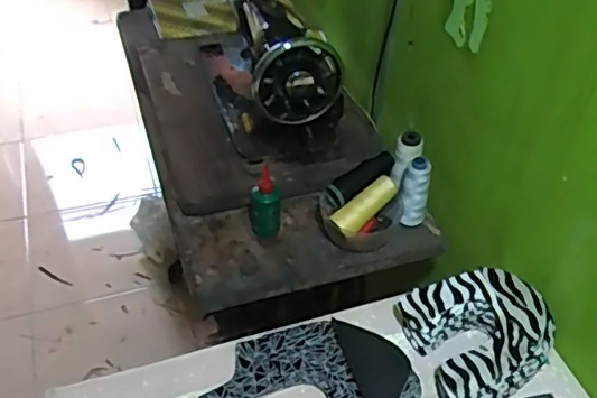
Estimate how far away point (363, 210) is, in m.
0.905
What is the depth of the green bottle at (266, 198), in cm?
93.0
